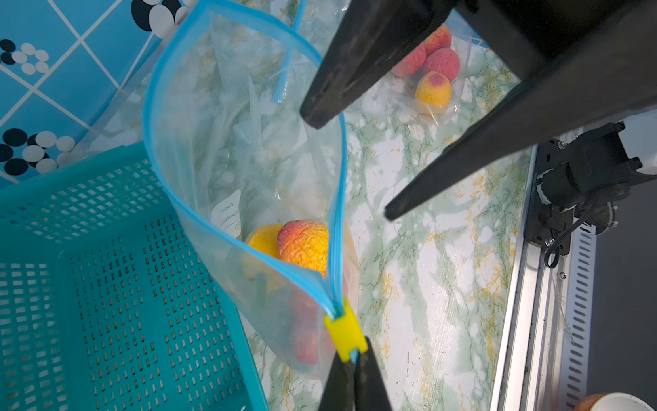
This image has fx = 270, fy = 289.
Depth comparison between the yellow slider at pixel [343, 333] and the marble-look worktop at pixel [430, 264]: which is farther?
(A) the yellow slider (B) the marble-look worktop
(B) the marble-look worktop
Estimate the distance from the camera to the spot at [393, 154].
(A) 46 centimeters (B) 22 centimeters (C) 11 centimeters (D) 93 centimeters
(A) 46 centimeters
Tell me the distance from the viewpoint to the spot at [307, 383].
(A) 163 centimeters (B) 99 centimeters (C) 60 centimeters (D) 36 centimeters
(D) 36 centimeters
Distance, the marble-look worktop at pixel [430, 264] to the teal basket at pixel [80, 297]?
(A) 25 centimeters (B) 12 centimeters (C) 50 centimeters (D) 103 centimeters
(C) 50 centimeters
Estimate depth: the teal basket at pixel [80, 297].
(A) 86 centimeters (B) 40 centimeters
(B) 40 centimeters
Compute the depth of the spot at [595, 217] in camera coordinates.
(A) 39 centimeters (B) 85 centimeters
(A) 39 centimeters
Which is at less depth: the spot at [631, 134] or the spot at [614, 376]?
(A) the spot at [614, 376] (B) the spot at [631, 134]
(B) the spot at [631, 134]
What's the z-distance of the spot at [116, 171] from the camera?
(A) 75 centimeters (B) 36 centimeters
(B) 36 centimeters
